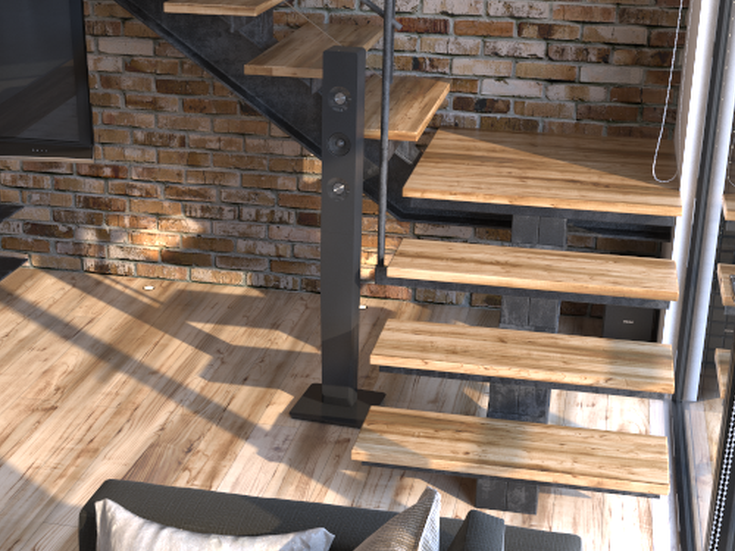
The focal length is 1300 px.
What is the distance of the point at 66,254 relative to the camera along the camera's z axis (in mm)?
5555

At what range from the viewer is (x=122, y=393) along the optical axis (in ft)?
14.6

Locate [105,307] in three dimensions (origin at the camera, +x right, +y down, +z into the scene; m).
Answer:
(-1.05, 0.13, 5.19)

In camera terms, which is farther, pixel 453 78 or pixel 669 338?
pixel 453 78

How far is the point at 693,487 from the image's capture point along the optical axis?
3.58 m

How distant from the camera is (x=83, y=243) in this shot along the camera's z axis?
5.52 meters

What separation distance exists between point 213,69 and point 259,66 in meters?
0.50

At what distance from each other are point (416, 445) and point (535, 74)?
5.91 feet

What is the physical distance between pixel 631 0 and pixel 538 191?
3.29 ft

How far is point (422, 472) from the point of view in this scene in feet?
13.0

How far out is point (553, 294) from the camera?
4.07 metres

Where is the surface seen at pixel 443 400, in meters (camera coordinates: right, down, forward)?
(0.26, 0.43, 4.46)

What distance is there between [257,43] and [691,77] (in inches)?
57.5

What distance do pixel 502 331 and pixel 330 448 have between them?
65 cm

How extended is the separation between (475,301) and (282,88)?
1238 mm

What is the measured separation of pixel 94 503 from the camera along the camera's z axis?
2548 mm

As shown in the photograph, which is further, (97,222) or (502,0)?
(97,222)

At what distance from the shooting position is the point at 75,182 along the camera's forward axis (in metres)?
5.44

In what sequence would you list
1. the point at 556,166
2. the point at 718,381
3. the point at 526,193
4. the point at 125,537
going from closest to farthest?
the point at 125,537 < the point at 718,381 < the point at 526,193 < the point at 556,166

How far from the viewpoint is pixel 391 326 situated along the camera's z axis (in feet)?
13.4

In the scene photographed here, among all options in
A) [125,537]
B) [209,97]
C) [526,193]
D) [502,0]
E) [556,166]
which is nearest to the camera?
[125,537]

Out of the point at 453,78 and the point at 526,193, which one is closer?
the point at 526,193

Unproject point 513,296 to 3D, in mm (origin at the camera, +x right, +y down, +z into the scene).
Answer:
(457, 65, 4095)
